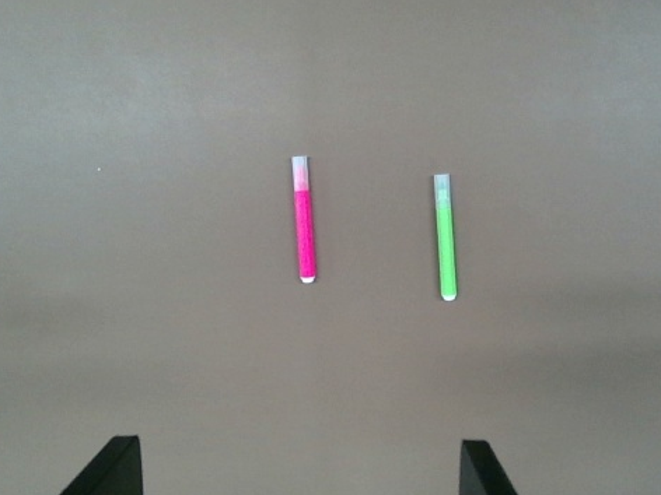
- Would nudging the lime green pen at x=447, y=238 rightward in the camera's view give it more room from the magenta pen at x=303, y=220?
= yes
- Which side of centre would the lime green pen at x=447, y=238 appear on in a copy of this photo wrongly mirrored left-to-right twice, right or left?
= right
